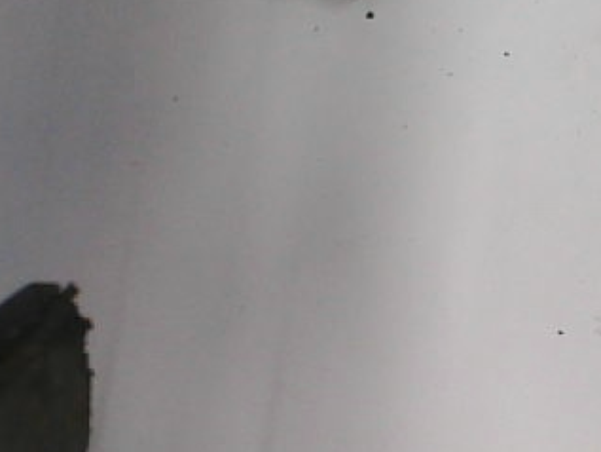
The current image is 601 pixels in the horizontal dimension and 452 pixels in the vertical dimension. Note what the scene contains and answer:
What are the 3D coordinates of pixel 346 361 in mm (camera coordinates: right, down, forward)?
(15, 44, 308)

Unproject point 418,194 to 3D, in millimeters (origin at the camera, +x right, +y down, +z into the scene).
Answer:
(39, -10, 308)

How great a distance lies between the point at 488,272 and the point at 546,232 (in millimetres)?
23

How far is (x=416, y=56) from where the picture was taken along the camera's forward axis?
0.31 metres

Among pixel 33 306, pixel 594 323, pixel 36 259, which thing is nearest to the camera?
pixel 33 306

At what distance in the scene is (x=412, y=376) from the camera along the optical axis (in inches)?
12.01

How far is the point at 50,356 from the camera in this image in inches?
3.98

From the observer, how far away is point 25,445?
97 mm

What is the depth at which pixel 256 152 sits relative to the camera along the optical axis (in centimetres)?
31.4

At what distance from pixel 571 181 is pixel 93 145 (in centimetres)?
16.1

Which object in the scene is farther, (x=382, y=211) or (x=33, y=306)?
(x=382, y=211)

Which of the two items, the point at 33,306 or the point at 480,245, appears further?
the point at 480,245

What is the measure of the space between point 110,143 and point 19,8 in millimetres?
59

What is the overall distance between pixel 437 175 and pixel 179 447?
121 mm

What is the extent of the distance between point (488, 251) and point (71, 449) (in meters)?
0.21

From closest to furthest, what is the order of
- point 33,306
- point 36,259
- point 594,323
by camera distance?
point 33,306, point 594,323, point 36,259

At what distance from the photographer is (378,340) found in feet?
1.01

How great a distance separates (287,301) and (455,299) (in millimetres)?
55

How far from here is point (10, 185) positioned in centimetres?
32.3

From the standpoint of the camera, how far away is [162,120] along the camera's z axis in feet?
1.04

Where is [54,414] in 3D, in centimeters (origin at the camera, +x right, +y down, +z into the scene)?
(-2.6, 2.0, 10.3)

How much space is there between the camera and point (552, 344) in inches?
11.84

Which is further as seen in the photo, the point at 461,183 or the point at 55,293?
the point at 461,183
